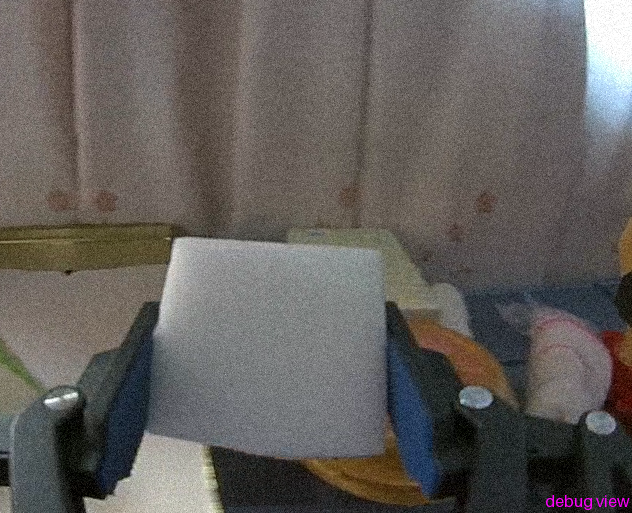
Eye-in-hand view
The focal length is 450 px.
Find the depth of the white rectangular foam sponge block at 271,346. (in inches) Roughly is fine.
4 inches
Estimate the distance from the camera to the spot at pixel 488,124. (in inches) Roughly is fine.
13 inches
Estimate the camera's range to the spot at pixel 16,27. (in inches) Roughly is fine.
9 inches
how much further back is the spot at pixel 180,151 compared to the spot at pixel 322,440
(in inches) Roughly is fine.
9 inches
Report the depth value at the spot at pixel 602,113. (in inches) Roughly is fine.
13 inches
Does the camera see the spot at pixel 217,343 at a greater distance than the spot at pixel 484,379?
nope
